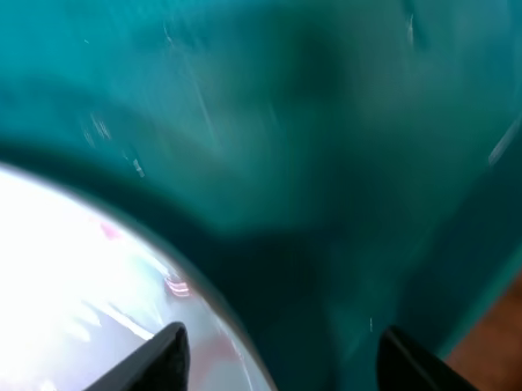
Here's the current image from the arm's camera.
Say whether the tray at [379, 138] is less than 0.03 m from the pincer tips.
No.
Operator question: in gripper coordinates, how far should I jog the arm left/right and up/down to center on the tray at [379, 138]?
Right by 0.025 m, up by 0.047 m.
